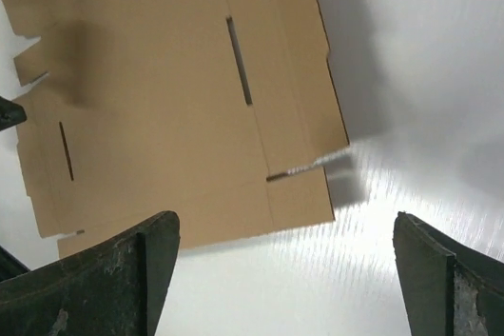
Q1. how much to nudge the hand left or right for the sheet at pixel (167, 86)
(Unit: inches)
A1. 3.2 inches left

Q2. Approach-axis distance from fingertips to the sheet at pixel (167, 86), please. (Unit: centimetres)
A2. 12.8 centimetres

